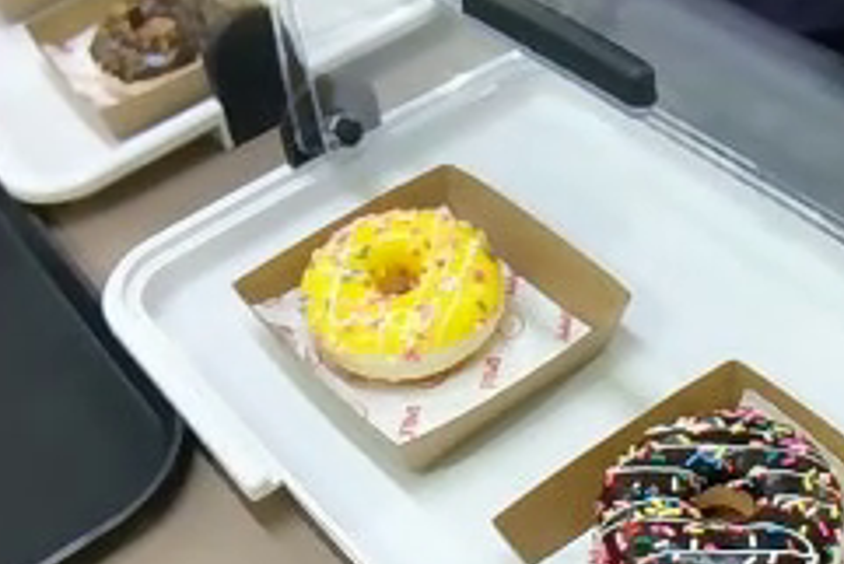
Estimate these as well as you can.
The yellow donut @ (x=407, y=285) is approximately 9 centimetres in width.
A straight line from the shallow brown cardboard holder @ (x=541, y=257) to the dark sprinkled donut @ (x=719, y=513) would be 18 centimetres long.
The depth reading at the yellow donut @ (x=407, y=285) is 58 centimetres.
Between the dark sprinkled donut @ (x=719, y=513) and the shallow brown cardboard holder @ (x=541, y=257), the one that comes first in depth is the dark sprinkled donut.
